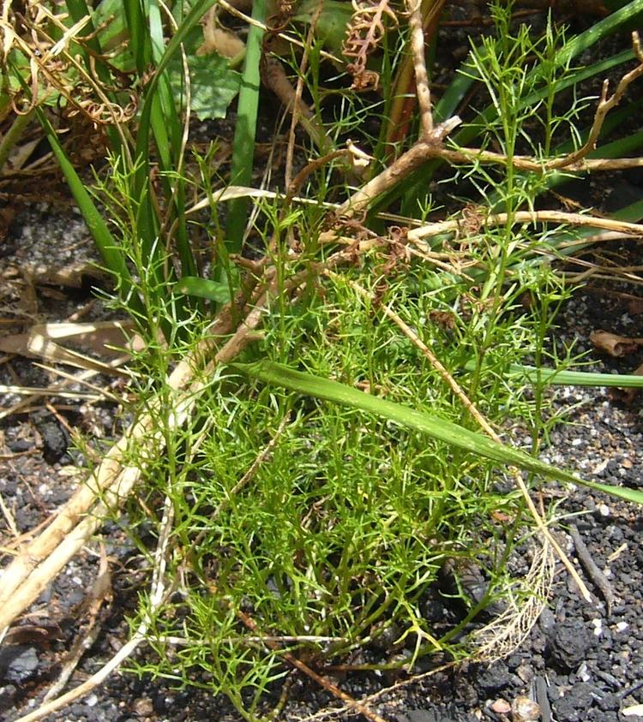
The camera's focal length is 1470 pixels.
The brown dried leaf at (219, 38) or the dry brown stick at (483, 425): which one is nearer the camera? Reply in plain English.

The brown dried leaf at (219, 38) and the dry brown stick at (483, 425) differ in depth, and the closer of them is the dry brown stick.

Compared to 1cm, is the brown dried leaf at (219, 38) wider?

Yes.

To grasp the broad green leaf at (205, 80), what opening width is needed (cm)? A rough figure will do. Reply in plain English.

The broad green leaf at (205, 80) has a width of 5cm.

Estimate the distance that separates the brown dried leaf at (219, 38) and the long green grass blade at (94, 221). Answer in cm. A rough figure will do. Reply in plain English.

The brown dried leaf at (219, 38) and the long green grass blade at (94, 221) sit about 18cm from each other.

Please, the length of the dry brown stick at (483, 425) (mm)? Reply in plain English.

End to end, the dry brown stick at (483, 425) spans about 179mm.

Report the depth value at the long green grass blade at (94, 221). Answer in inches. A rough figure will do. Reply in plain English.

The distance from the camera to the long green grass blade at (94, 221) is 28in.

